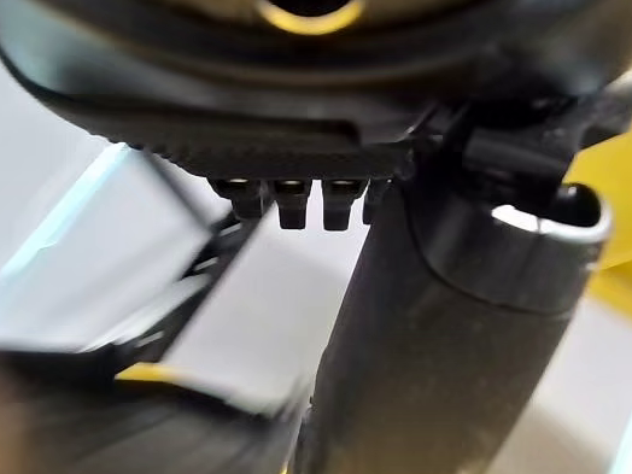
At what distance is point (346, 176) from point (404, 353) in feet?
0.12

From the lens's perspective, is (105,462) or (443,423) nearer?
(443,423)

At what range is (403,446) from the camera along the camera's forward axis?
7.8cm

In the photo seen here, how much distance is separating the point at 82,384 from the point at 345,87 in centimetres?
12.9

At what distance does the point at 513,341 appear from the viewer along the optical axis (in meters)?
0.06

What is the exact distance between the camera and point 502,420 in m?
0.07

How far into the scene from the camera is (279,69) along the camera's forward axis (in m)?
0.05

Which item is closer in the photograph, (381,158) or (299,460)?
(381,158)

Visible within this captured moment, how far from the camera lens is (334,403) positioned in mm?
83

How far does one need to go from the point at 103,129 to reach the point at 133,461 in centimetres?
10.6

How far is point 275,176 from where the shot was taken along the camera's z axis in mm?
78

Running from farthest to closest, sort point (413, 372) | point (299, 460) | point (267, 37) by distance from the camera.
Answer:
point (299, 460)
point (413, 372)
point (267, 37)

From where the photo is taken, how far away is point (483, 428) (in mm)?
73

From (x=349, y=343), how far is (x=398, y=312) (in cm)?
1.7

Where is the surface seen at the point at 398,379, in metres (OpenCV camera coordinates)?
(0.016, 0.028, 0.071)

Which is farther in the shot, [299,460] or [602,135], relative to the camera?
[299,460]

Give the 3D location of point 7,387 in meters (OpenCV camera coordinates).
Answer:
(-0.088, 0.043, 0.105)

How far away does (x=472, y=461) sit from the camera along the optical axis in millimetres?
78

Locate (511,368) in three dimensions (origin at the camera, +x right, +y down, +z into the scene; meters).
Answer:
(0.035, 0.024, 0.065)

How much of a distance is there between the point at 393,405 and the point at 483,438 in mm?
20

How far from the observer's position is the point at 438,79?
0.05 meters

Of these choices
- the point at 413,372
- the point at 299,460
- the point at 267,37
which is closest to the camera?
the point at 267,37
